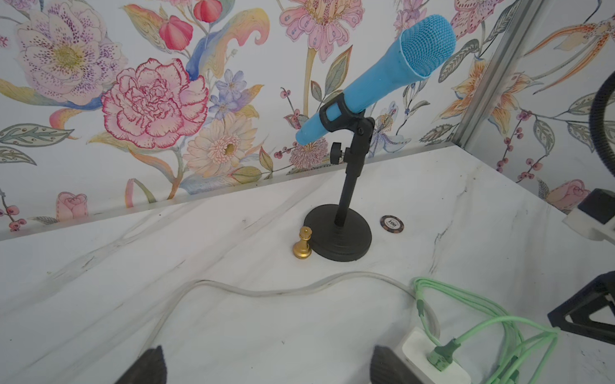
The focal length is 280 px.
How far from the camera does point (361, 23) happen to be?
512 mm

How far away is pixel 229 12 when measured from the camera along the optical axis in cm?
39.8

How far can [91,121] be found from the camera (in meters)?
0.37

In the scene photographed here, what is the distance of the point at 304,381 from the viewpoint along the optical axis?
30.3cm

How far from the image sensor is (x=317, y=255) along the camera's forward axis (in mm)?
439

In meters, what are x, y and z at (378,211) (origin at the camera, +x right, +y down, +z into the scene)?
(0.127, 0.035, 0.543)

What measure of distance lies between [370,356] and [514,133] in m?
0.66

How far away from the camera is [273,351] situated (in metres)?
0.32

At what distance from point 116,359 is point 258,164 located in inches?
14.71

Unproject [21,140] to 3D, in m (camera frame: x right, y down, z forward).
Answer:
(-0.393, -0.067, 0.340)

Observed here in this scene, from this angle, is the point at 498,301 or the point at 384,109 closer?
the point at 498,301

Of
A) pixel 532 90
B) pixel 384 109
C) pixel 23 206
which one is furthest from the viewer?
pixel 532 90

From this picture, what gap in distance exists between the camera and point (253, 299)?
14.35 inches

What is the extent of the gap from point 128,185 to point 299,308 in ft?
1.11

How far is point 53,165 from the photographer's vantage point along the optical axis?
1.225 feet

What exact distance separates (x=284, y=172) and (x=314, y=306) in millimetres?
297

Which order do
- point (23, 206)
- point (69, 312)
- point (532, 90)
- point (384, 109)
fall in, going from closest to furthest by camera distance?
point (69, 312), point (23, 206), point (384, 109), point (532, 90)

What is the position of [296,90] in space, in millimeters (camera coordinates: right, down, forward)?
(-23, -170, 518)

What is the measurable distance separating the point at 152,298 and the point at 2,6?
0.35 m

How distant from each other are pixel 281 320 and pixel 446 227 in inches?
13.69

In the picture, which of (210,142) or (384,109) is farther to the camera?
(384,109)

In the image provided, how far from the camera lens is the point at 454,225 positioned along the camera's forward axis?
547 mm

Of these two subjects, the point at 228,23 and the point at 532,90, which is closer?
the point at 228,23
